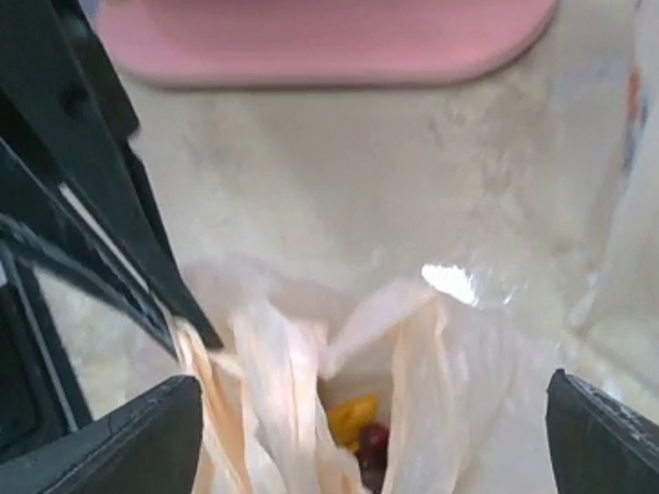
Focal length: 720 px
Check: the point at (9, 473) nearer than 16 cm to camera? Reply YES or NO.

YES

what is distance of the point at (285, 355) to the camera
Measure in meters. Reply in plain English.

From the viewpoint of this photo, the point at (285, 355) is 0.197 m away.

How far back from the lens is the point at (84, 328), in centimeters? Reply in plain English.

The distance from the camera to the point at (84, 328) is 55.1 cm.

